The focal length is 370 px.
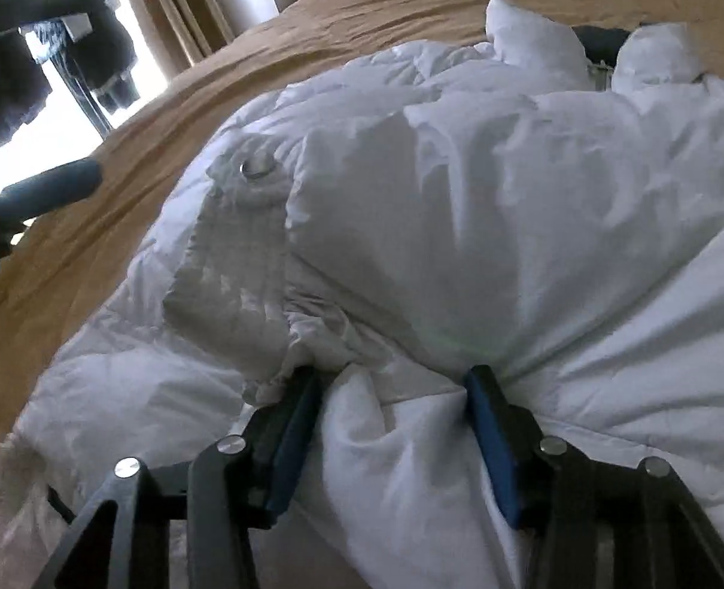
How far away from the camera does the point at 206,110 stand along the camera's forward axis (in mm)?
336

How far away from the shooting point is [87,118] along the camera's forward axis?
3.478ft

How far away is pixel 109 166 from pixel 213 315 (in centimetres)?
38.2

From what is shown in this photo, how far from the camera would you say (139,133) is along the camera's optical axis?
0.370 metres

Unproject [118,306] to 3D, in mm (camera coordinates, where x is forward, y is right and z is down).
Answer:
(165, -131, 7)

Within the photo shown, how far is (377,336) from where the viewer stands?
0.388ft

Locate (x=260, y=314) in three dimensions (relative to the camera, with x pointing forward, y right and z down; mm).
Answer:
(108, -31, 6)

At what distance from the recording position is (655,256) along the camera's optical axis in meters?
0.104

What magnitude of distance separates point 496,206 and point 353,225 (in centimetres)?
5.0

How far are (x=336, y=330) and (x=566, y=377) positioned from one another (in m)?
0.077

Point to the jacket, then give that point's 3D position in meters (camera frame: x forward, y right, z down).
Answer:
[573, 222], at (0.112, 0.074, -0.025)

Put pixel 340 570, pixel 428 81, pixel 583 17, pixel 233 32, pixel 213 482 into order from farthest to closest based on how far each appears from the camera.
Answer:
pixel 233 32 → pixel 583 17 → pixel 428 81 → pixel 340 570 → pixel 213 482

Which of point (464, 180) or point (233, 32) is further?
point (233, 32)

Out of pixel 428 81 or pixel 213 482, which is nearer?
pixel 213 482

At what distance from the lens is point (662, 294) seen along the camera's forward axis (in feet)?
0.329

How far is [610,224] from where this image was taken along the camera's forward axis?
0.108 metres

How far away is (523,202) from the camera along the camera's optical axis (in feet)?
0.391

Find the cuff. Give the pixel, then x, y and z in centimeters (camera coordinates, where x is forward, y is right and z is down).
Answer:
(232,258), at (11.4, -4.2, -1.1)

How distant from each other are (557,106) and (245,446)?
0.626 ft
